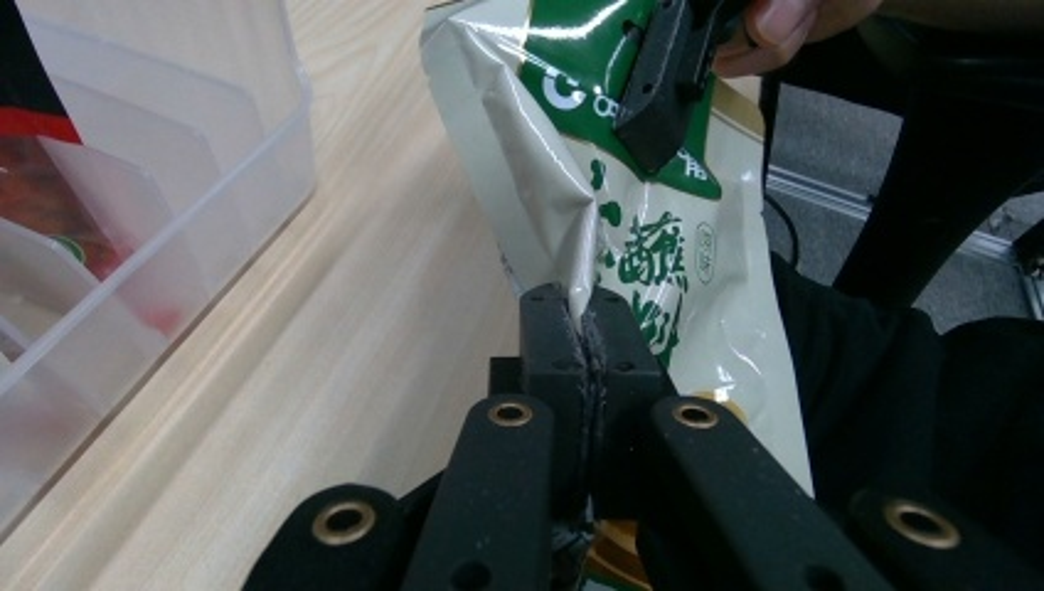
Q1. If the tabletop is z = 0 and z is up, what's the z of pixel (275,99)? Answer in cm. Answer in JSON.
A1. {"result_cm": 4.5}

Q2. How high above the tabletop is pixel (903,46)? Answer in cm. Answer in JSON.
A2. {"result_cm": 5.4}

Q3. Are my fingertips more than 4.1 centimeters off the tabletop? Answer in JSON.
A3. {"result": true}

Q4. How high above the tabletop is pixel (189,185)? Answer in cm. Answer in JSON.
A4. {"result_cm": 4.6}

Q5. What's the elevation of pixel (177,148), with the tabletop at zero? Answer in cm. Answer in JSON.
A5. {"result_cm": 5.7}

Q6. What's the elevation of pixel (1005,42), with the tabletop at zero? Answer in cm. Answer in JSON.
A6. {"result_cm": 6.9}

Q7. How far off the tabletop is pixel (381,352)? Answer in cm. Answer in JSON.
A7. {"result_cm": 0.0}

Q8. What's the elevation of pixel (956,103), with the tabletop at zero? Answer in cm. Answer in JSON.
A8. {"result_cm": 4.2}

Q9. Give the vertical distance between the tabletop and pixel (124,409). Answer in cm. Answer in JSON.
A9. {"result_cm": 0.0}

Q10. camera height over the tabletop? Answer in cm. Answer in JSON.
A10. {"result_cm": 18.4}

